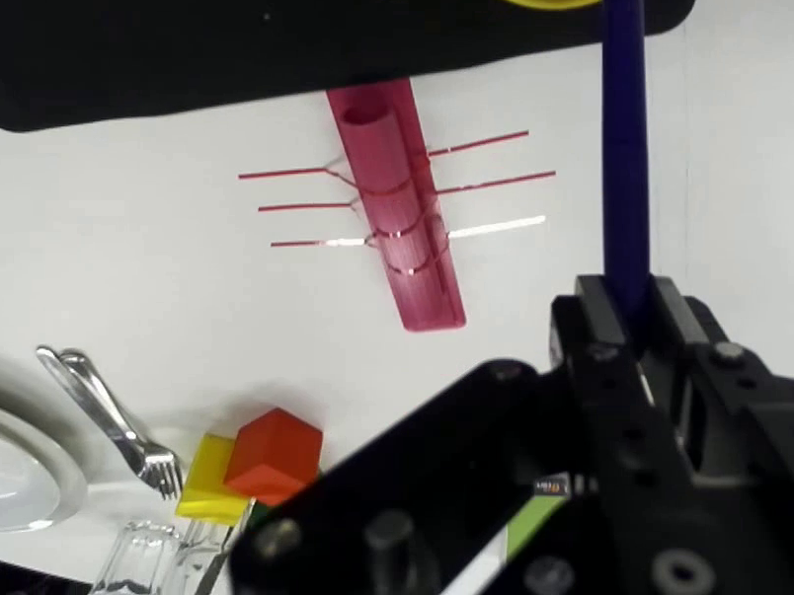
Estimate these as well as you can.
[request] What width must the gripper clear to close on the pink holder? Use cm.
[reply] 4.4
